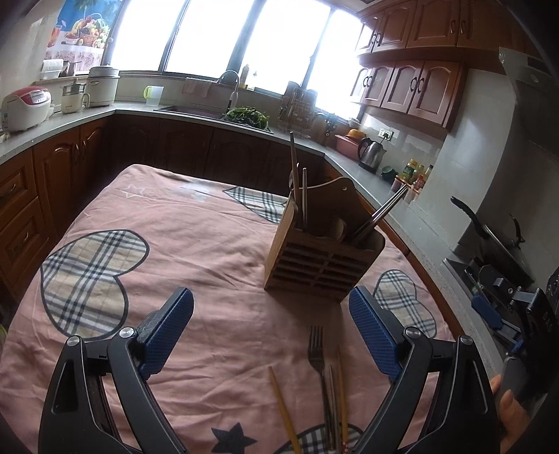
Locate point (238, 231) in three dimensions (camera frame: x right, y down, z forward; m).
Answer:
(-0.058, 0.004, 0.412)

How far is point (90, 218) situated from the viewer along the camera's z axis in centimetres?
29.3

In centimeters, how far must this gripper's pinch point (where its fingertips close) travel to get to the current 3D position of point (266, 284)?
19.3

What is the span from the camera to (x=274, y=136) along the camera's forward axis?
1212 millimetres

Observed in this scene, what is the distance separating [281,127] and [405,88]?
0.973 m

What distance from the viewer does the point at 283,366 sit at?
8.71 inches

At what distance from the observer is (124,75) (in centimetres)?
121.4

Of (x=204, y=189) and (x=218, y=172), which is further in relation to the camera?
(x=218, y=172)

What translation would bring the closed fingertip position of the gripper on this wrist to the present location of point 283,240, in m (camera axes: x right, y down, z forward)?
(0.019, -0.021, 0.144)

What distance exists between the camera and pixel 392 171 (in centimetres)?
125.7

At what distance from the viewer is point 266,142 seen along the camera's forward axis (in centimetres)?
122.5

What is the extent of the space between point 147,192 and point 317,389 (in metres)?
0.481

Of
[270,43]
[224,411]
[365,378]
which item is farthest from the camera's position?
[270,43]

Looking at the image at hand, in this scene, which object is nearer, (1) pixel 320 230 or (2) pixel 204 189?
(1) pixel 320 230

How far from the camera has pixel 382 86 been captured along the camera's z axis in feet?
3.687

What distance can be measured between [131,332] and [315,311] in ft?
0.940

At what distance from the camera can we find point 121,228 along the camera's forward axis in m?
0.306

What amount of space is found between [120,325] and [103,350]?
181 millimetres

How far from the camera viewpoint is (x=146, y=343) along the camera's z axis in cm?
6.3

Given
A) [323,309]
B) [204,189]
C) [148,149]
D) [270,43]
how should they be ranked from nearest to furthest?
1. [323,309]
2. [204,189]
3. [148,149]
4. [270,43]

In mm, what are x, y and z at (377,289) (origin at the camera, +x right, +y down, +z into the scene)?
(227, 126, 396)

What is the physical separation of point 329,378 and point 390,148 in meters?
1.670

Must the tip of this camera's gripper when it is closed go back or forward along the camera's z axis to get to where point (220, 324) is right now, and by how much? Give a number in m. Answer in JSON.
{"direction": "forward", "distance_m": 0.113}

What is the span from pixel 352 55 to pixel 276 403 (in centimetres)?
222.2

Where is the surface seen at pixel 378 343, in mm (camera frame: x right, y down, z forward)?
(47, 49, 74)

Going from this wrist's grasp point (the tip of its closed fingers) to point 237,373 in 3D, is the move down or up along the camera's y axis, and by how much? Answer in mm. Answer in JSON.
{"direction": "down", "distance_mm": 124}
